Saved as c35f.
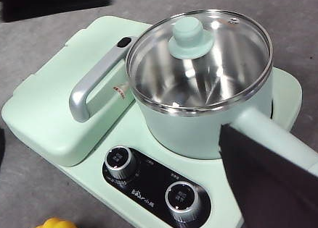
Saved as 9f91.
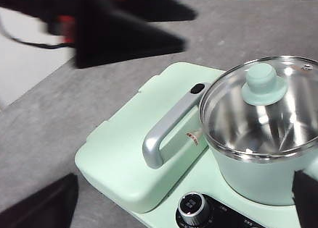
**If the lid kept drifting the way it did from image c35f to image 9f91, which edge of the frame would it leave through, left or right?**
right

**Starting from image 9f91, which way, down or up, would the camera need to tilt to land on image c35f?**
down

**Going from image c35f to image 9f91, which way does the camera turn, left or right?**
left

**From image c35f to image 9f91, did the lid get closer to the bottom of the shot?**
yes

